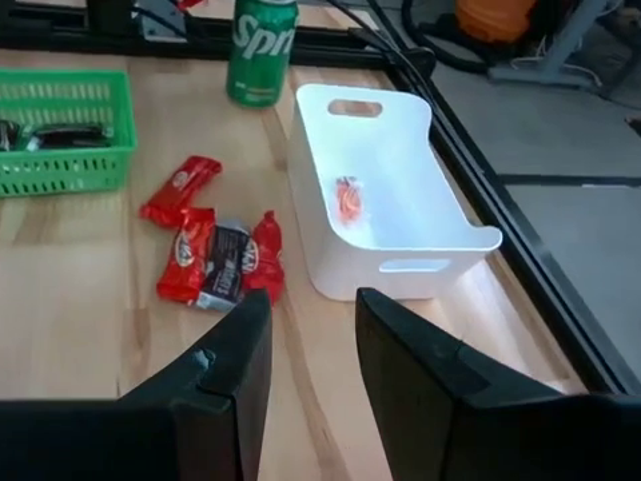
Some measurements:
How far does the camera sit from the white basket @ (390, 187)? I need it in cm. approximately 46.0 centimeters
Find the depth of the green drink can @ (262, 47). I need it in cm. approximately 42.6 centimeters
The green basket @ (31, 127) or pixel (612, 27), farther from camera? pixel (612, 27)
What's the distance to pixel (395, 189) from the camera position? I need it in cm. approximately 45.8 centimeters
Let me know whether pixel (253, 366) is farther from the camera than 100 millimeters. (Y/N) N
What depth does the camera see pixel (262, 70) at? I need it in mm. approximately 447 millimeters
